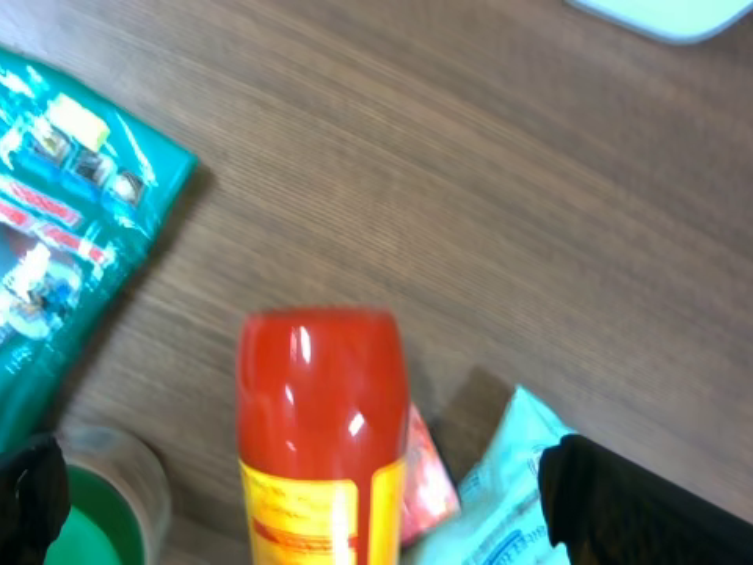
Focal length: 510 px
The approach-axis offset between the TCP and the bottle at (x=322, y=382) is 5.7 centimetres.
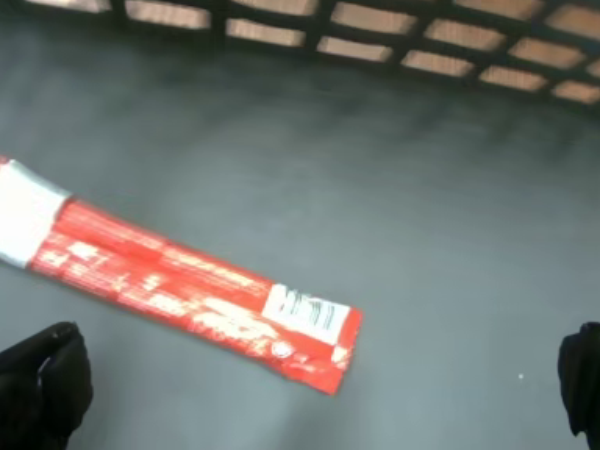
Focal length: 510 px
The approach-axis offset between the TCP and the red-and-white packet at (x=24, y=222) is 8.7 centimetres.
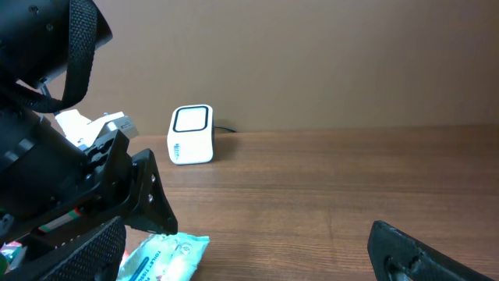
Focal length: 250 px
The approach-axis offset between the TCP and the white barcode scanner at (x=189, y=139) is 38.2 centimetres.
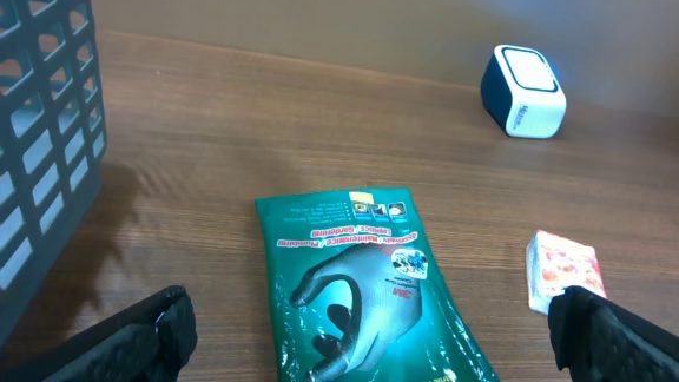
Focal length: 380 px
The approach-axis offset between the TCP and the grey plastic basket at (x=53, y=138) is 14.3 centimetres.
